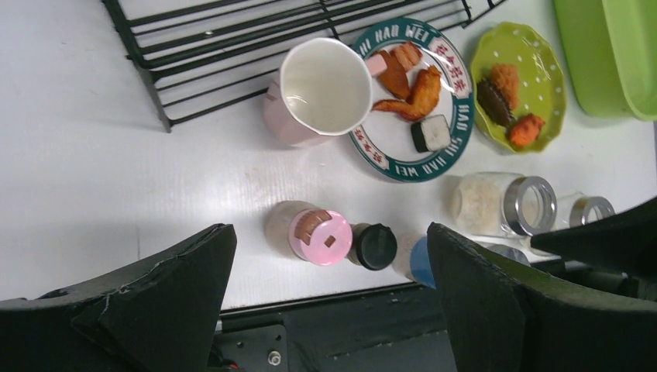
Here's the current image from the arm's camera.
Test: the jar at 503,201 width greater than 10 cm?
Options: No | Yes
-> No
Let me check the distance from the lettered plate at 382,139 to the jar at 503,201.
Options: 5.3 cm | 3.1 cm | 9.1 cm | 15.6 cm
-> 15.6 cm
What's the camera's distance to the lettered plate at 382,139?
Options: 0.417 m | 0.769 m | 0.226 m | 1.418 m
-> 0.417 m
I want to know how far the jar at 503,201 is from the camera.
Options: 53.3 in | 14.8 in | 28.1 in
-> 14.8 in
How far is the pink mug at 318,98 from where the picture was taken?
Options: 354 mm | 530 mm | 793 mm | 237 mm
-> 354 mm
